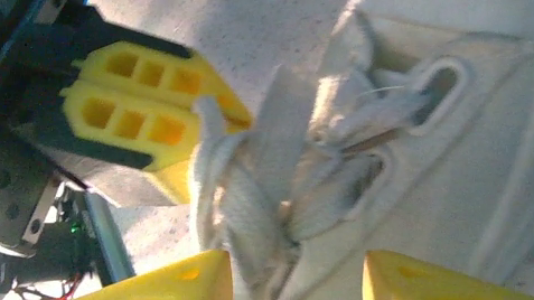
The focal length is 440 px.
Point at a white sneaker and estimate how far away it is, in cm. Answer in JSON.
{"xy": [476, 72], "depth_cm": 11.4}
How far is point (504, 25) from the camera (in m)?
0.112
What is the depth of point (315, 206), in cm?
12.7
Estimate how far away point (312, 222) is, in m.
0.126
